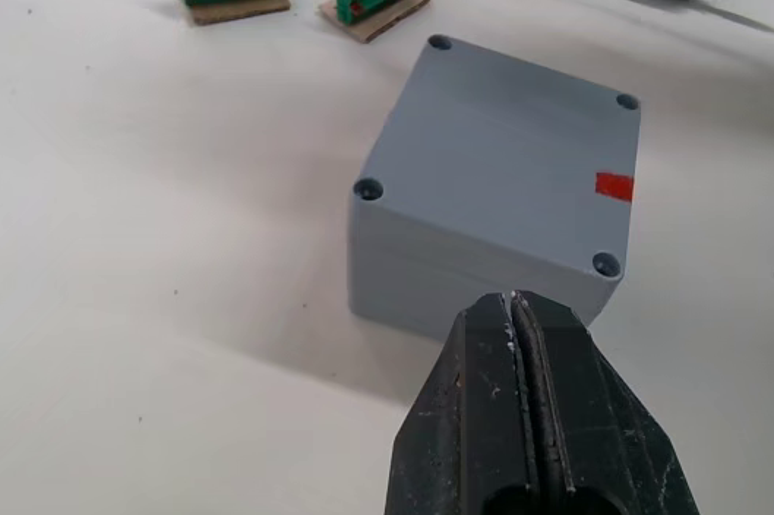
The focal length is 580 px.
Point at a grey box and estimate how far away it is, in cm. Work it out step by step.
Location: (490, 189)
Edge pixels: (365, 165), (626, 241)
Apparent size = √((626 - 365)² + (241 - 165)²) = 272 px
Physical size ≈ 7.1 cm
Depth = focal length × physical size / apparent size = 580 × 7.1 / 272 = 15.1 cm
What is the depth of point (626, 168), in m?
0.167
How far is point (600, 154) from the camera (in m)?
0.168
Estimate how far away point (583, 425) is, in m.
0.064
